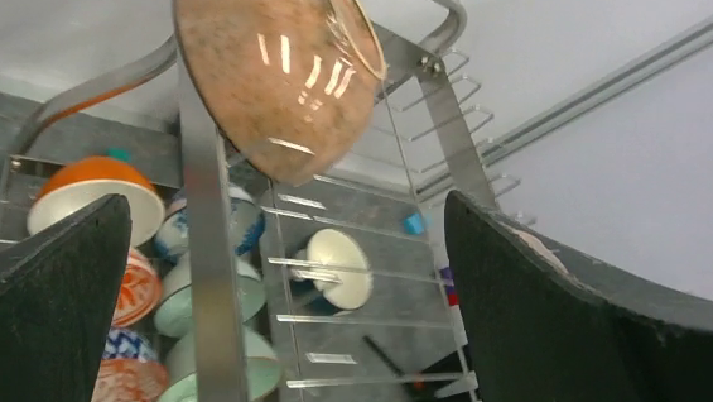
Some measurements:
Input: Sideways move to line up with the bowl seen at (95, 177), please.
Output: Relative to the jaws, the side-to-side position of the bowl seen at (95, 177) is 0.163 m left.
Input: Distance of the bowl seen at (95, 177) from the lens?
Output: From the viewpoint of this photo, the bowl seen at (95, 177) is 0.462 m away.
